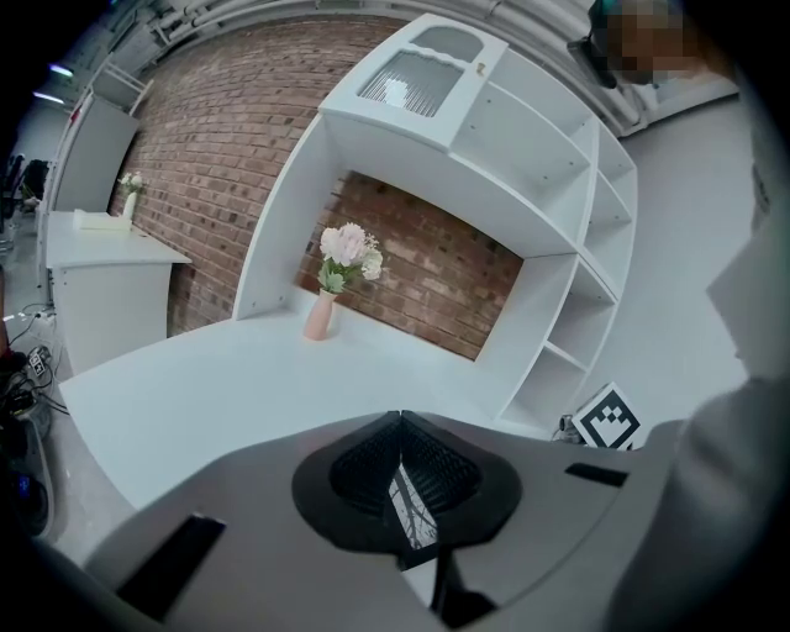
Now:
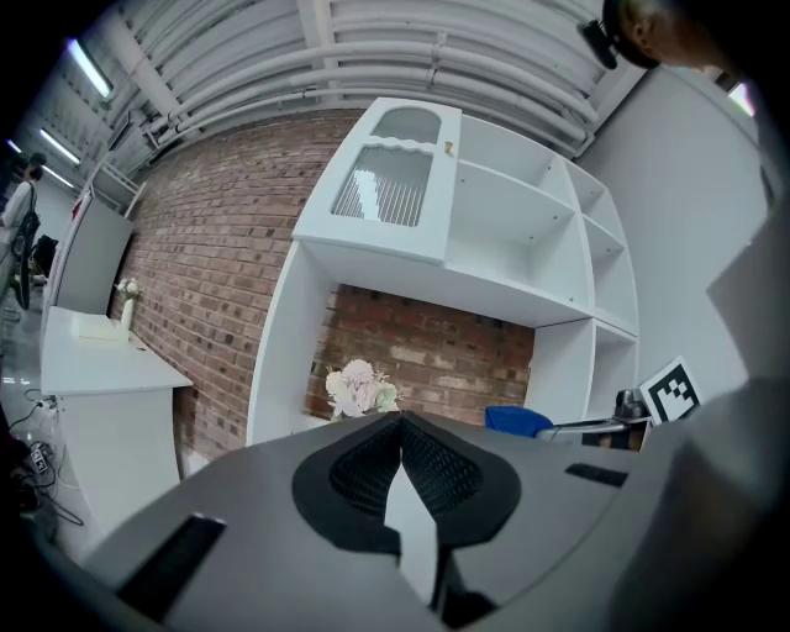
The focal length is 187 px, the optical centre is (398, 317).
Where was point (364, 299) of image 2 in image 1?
[370, 190]
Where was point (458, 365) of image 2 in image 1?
[444, 272]
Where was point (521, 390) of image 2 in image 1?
[495, 313]
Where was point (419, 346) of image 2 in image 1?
[412, 245]
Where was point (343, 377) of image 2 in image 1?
[337, 231]
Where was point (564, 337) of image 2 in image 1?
[547, 270]
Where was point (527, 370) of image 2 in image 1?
[506, 297]
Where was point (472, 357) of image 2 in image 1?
[459, 268]
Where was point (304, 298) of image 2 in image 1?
[316, 168]
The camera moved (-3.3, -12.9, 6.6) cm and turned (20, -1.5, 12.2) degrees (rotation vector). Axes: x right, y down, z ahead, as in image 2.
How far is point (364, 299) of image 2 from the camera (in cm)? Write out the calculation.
Same point in image 1: (370, 190)
Lens distortion: too large to triangulate
Estimated depth ≈ 63.4 cm
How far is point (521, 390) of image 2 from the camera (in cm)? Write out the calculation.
Same point in image 1: (495, 313)
Lens distortion: too large to triangulate
Estimated depth ≈ 60.6 cm
